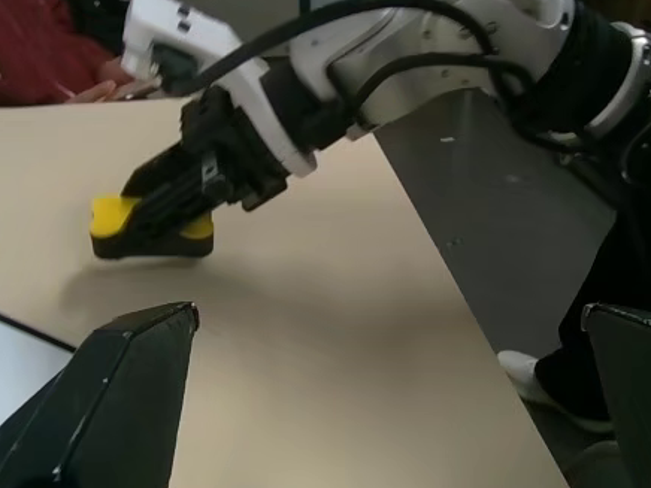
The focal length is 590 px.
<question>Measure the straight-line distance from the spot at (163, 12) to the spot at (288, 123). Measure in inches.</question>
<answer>2.9 in</answer>
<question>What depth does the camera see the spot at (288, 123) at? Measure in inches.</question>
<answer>11.4 in</answer>
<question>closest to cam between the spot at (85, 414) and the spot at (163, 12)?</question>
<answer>the spot at (85, 414)</answer>
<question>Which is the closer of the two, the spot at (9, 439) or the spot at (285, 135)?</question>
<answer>the spot at (9, 439)</answer>
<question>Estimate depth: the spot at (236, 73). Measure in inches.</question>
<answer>11.0 in</answer>
